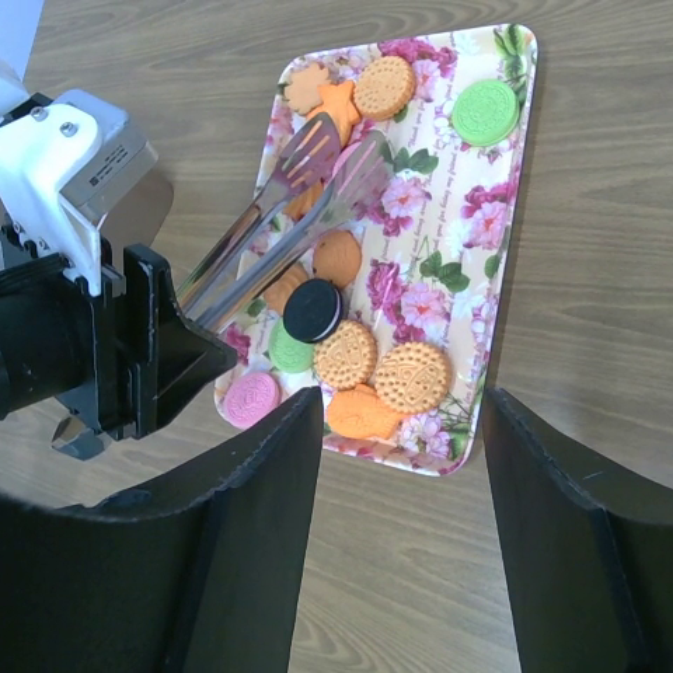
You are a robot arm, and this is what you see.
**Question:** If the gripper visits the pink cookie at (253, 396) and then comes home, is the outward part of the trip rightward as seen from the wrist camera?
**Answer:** no

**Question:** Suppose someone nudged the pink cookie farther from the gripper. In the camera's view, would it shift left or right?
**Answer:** left

